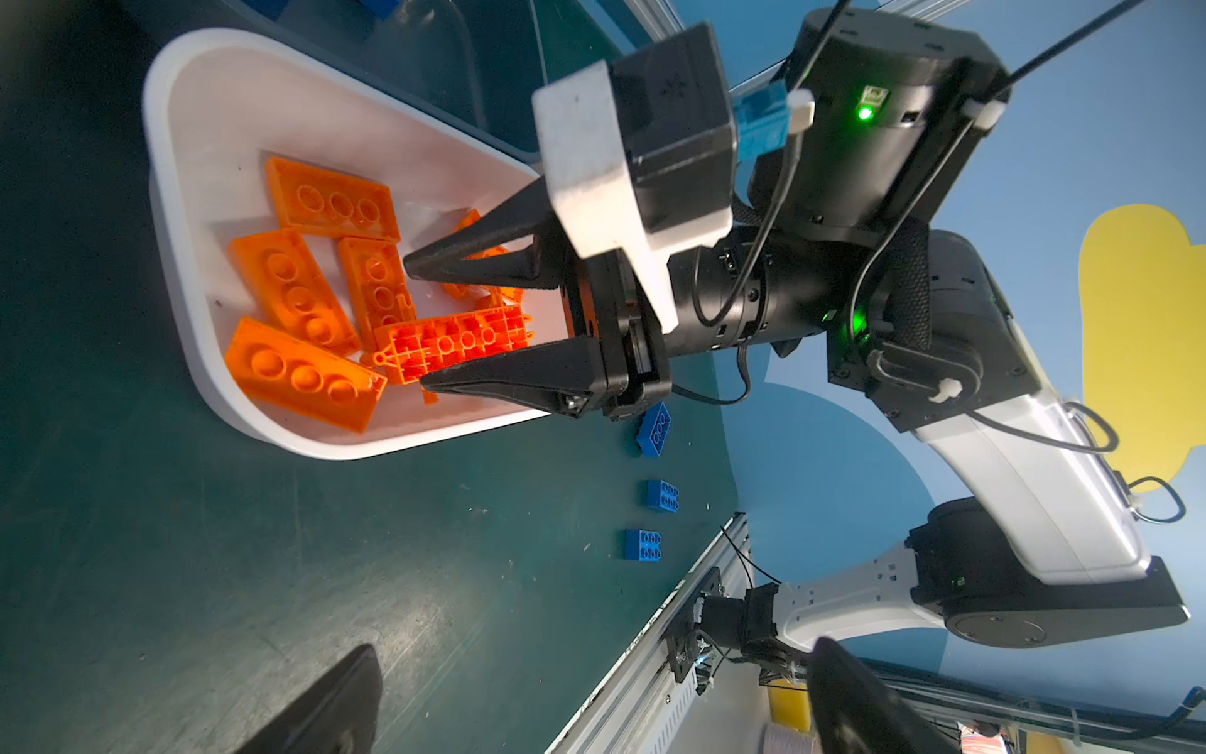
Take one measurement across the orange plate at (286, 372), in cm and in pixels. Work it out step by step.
Real size ≈ 3.1 cm
Edges: (288, 408), (315, 347)
Size in the image = √((315 − 288)² + (408 − 347)²) = 67 px
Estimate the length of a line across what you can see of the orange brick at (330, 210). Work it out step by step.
Real size ≈ 3.8 cm
Edges: (324, 236), (340, 174)
Size in the image = √((340 − 324)² + (236 − 174)²) = 64 px
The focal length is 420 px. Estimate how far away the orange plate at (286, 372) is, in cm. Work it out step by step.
Depth = focal length × real size / size in the image = 420 × 3.1 / 67 = 19.4 cm
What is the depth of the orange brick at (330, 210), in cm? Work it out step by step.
Depth = focal length × real size / size in the image = 420 × 3.8 / 64 = 24.9 cm
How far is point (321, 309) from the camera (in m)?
0.226
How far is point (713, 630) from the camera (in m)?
0.574
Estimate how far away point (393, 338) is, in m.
0.240
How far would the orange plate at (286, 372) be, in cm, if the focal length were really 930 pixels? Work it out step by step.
Depth = focal length × real size / size in the image = 930 × 3.1 / 67 = 43.0 cm
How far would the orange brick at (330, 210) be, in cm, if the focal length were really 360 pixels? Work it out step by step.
Depth = focal length × real size / size in the image = 360 × 3.8 / 64 = 21.4 cm
